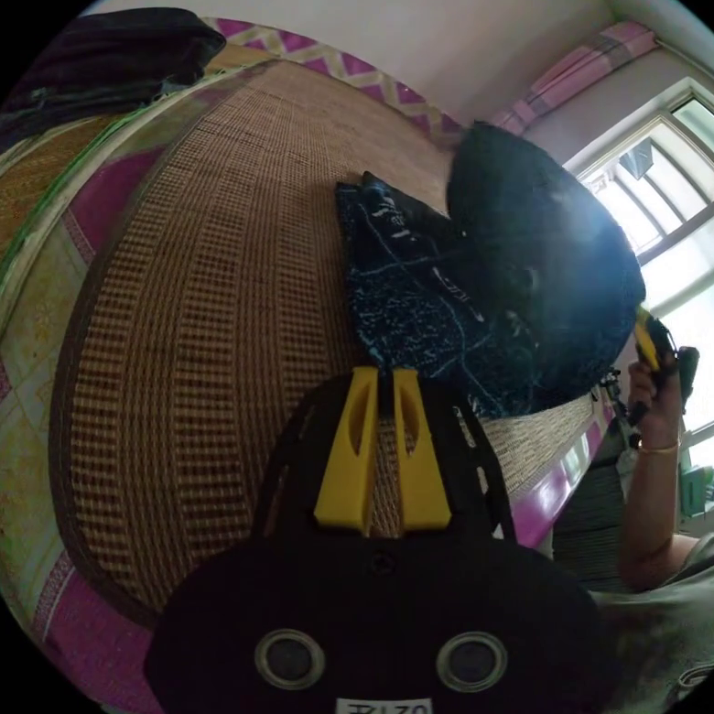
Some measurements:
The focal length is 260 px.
At what distance from the camera does the point at <253, 380> appear (inches)?
6.0
Depth estimate for the point at <169, 327>, please. (in inches)
5.4
Estimate the camera's range to the point at <247, 381>. (in inches)
5.9
How far from the camera would you say the point at <187, 414> is (inches)?
4.8
closer to camera: the point at <320, 141> or the point at <589, 181>?
point at <320, 141>
Tell me the distance from the viewpoint to the point at <210, 503>. (in inches)
4.3
